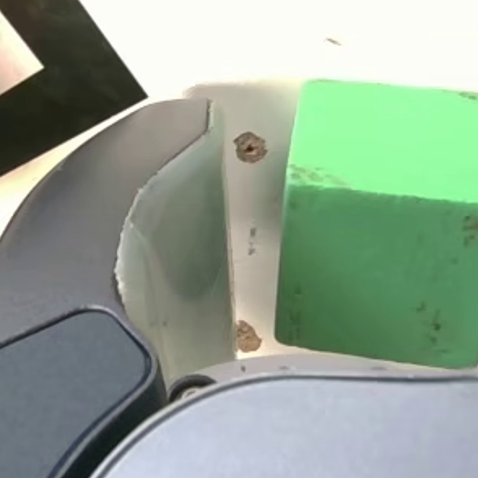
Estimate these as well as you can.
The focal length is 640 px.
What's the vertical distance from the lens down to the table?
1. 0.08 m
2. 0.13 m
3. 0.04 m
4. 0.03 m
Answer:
2. 0.13 m
